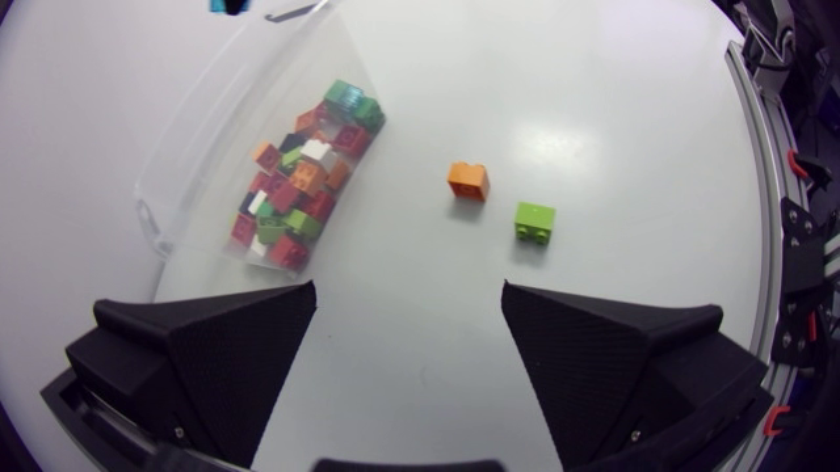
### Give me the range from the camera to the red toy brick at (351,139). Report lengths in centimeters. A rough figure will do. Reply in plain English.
The depth of the red toy brick at (351,139) is 32 cm.

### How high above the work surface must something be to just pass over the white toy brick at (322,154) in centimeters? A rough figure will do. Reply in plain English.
Measured up from the work surface, the highest point of the white toy brick at (322,154) is at 8 cm.

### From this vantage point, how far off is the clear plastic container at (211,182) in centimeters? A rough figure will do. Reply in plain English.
The distance from the camera to the clear plastic container at (211,182) is 18 cm.

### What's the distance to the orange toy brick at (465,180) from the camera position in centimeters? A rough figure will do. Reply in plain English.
Relative to the camera, the orange toy brick at (465,180) sits at a depth of 25 cm.

